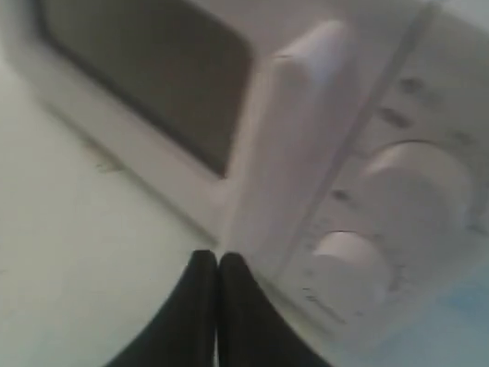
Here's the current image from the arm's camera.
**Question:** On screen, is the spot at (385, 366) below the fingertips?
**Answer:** yes

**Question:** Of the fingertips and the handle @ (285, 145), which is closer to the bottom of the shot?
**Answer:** the fingertips

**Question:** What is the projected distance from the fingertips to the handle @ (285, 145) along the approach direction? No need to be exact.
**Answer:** about 0.09m

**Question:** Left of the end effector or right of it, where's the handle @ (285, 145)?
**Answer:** right

